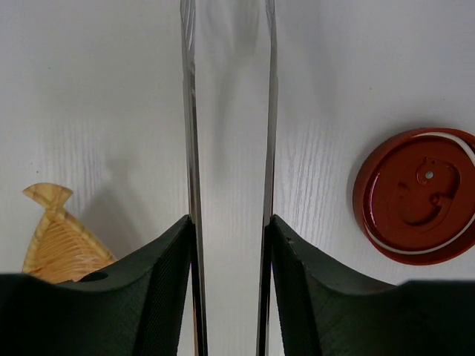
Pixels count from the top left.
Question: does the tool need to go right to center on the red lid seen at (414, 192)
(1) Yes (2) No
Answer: 1

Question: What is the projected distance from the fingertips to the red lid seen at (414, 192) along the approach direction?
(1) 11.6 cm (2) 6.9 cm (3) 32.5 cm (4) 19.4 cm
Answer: 2

